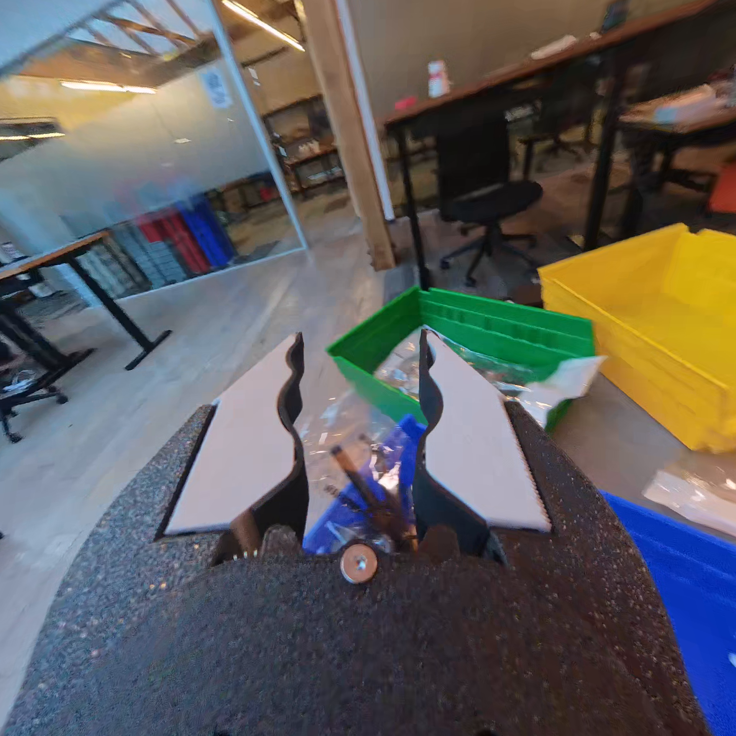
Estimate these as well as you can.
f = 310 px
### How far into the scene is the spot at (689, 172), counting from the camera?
I'd estimate 202.0 cm.

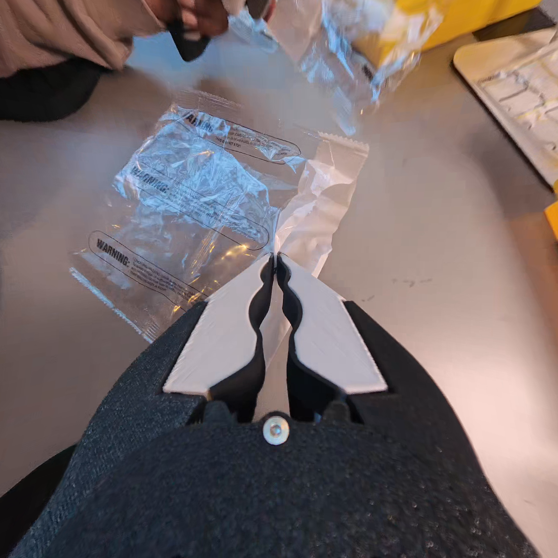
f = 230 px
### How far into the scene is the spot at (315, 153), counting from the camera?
I'd estimate 23.8 cm.

